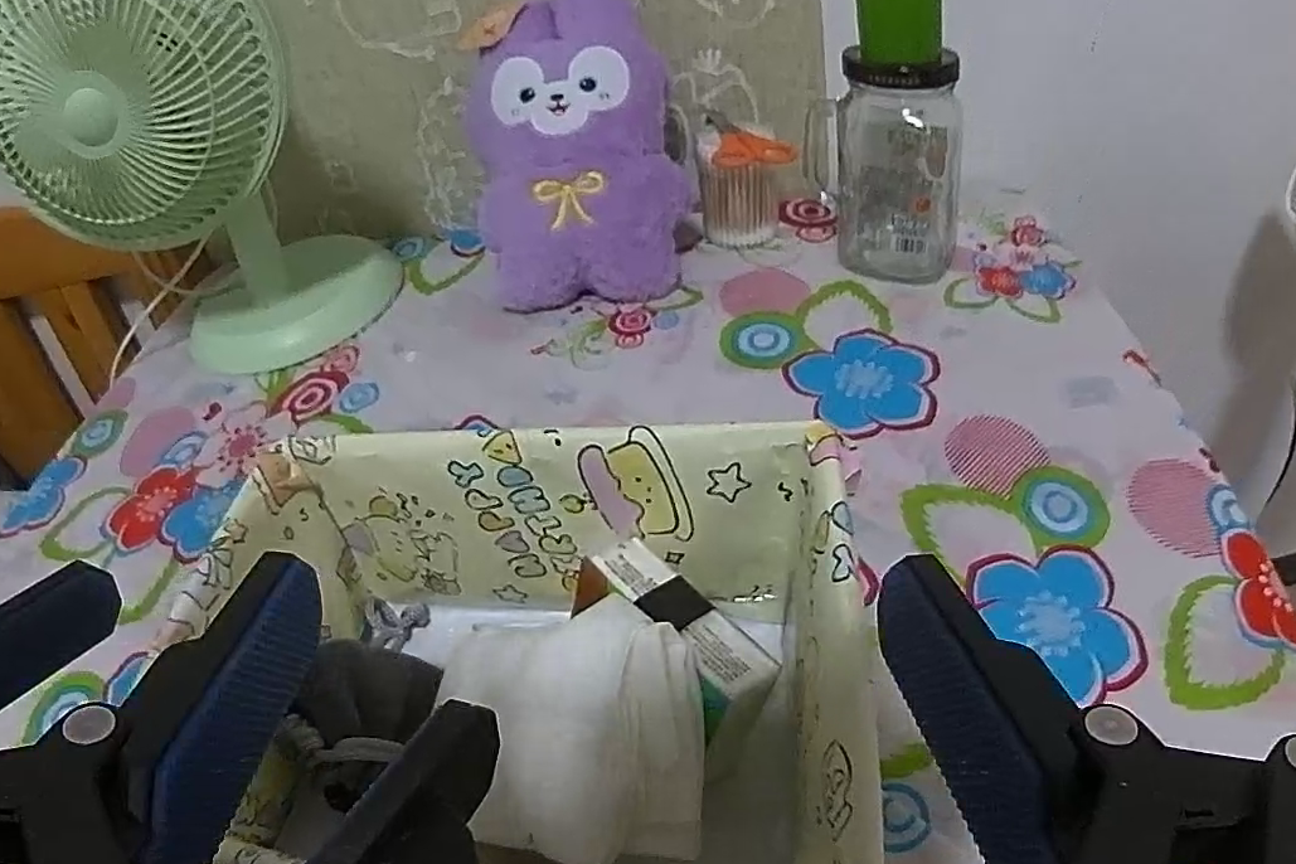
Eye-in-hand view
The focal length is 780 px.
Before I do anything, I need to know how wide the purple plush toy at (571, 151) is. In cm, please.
11.9
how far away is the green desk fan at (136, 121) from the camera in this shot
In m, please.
0.352
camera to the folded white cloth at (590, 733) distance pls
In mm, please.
185
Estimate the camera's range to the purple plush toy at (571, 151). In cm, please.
46.0
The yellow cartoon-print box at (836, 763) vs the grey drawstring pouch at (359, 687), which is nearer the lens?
yellow cartoon-print box
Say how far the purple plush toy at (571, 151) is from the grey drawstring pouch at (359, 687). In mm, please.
333
